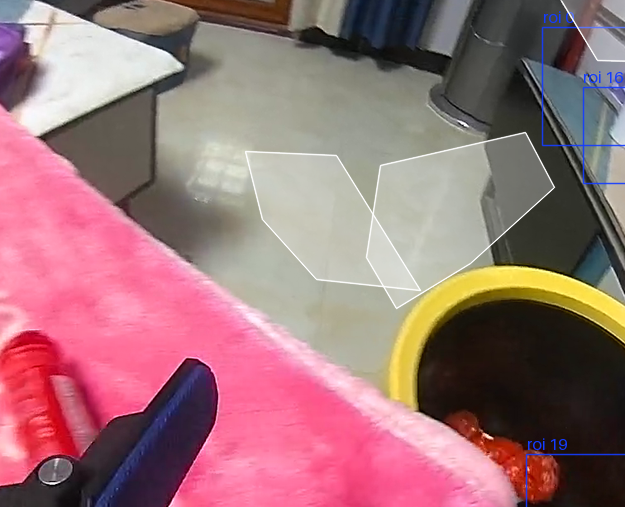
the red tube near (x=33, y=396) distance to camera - 181 millimetres
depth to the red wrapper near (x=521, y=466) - 428 millimetres
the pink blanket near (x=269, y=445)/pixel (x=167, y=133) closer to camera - the pink blanket near (x=269, y=445)
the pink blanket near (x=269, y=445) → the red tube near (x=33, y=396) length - 105 millimetres
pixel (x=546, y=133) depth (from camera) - 927 millimetres
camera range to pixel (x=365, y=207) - 1296 millimetres
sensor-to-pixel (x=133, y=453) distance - 82 millimetres
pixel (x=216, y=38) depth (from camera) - 1928 millimetres
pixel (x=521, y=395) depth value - 469 millimetres
